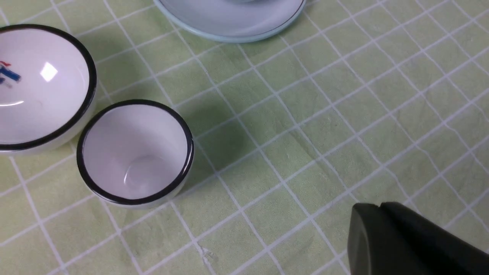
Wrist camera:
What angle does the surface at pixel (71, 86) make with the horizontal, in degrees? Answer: 51 deg
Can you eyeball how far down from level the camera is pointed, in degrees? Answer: 66 deg
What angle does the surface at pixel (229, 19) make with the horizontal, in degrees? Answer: 3 deg
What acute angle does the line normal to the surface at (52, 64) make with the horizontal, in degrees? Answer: 33 deg
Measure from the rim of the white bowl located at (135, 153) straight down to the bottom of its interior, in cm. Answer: 6.9 cm
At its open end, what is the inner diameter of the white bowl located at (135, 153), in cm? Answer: 6.9 cm
